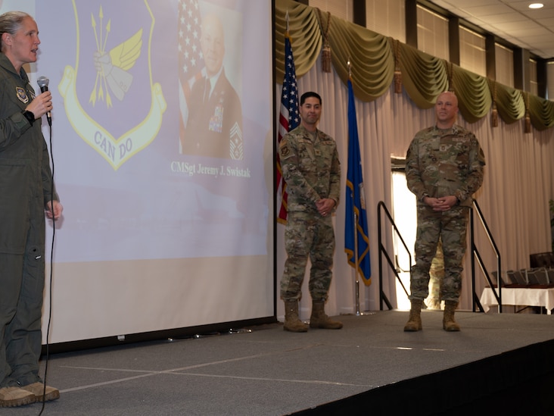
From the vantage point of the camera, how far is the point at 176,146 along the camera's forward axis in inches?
194

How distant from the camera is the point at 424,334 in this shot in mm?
4801

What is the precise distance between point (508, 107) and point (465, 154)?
21.7ft

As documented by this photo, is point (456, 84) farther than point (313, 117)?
Yes

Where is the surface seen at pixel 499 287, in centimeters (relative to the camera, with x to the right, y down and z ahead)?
(217, 77, 721)

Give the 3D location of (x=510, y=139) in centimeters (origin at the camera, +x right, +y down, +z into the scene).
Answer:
(360, -105, 1141)

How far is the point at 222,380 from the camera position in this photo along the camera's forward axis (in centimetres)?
324

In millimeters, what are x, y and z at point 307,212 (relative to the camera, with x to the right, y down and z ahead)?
(216, 32, 5190)

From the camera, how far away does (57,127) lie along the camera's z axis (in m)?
4.17

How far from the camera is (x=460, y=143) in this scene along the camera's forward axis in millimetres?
4980

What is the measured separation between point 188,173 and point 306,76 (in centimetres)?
243

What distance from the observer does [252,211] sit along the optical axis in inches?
220

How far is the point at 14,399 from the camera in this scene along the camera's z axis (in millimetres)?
2626

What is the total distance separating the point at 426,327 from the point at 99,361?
239 cm

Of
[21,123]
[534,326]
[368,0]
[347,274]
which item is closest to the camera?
[21,123]

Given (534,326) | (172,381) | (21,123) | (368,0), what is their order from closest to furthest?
(21,123)
(172,381)
(534,326)
(368,0)

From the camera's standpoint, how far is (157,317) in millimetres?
4733

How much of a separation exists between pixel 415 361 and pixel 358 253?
3.12 m

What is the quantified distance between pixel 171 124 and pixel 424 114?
16.8 feet

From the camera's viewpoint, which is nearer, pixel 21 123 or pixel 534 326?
pixel 21 123

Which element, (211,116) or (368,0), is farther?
(368,0)

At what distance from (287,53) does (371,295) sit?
9.01ft

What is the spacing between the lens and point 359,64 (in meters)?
7.60
